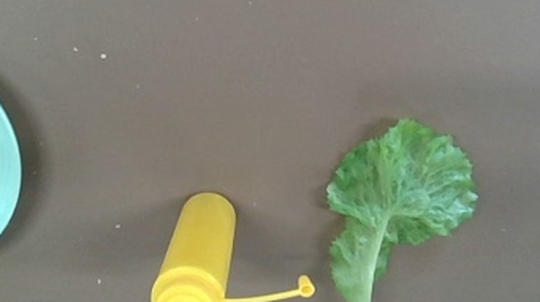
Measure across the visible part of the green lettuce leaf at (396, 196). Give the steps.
Physical span ≈ 14.3 cm
Edges: (331, 261), (452, 142)
Apparent span = √((452 - 331)² + (261 - 142)²) = 170 px
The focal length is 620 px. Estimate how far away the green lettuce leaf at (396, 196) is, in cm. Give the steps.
Depth = focal length × physical span / apparent span = 620 × 14.3 / 170 = 52.2 cm
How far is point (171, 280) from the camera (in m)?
0.390
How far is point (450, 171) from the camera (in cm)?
51.2
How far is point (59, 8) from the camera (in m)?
0.488
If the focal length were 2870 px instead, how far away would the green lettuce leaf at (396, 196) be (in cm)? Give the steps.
Depth = focal length × physical span / apparent span = 2870 × 14.3 / 170 = 241.4 cm
